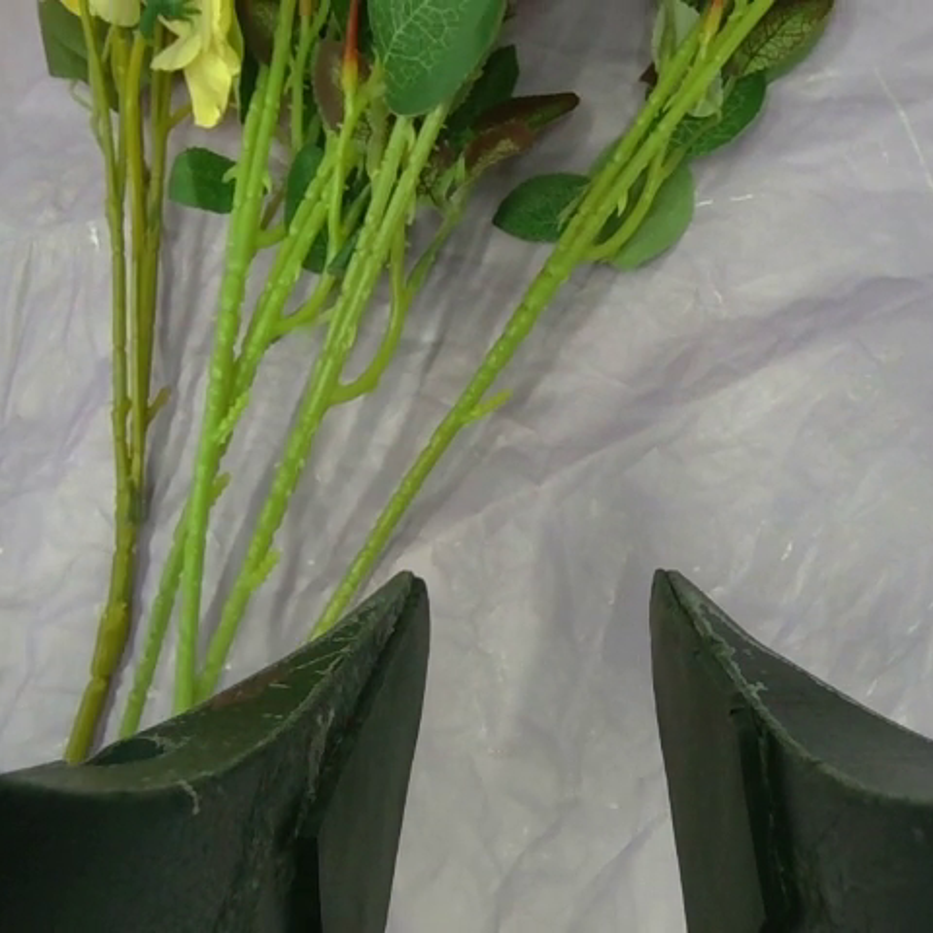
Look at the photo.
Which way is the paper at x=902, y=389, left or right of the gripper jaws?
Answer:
The answer is right.
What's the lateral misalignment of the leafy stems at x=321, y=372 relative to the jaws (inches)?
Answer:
It comes to 2.1 in left.
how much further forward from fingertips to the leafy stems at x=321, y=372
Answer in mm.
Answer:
About 69 mm, forward only.
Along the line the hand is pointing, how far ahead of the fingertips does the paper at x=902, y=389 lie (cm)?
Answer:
The paper at x=902, y=389 is 7.2 cm ahead.
